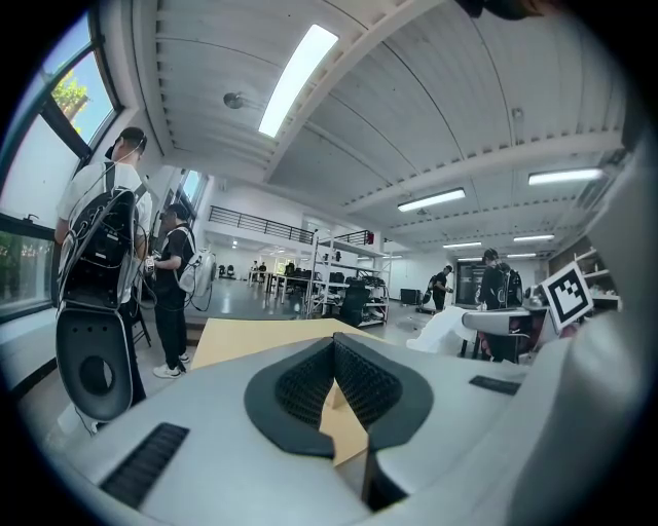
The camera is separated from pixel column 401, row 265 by 5.55 metres.
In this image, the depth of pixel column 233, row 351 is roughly 0.53 metres.
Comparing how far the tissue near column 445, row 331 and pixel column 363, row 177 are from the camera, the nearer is the tissue near column 445, row 331.
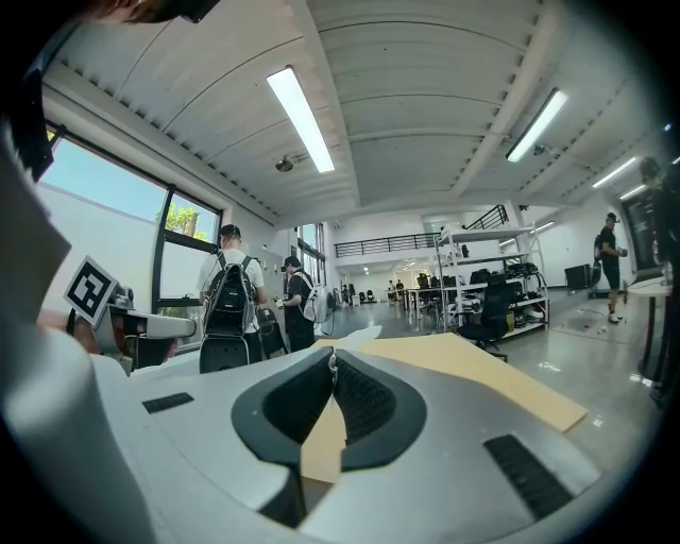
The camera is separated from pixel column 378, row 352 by 0.85 metres.
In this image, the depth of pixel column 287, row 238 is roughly 3.80 metres.
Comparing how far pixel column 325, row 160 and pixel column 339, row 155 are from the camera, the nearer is pixel column 325, row 160.
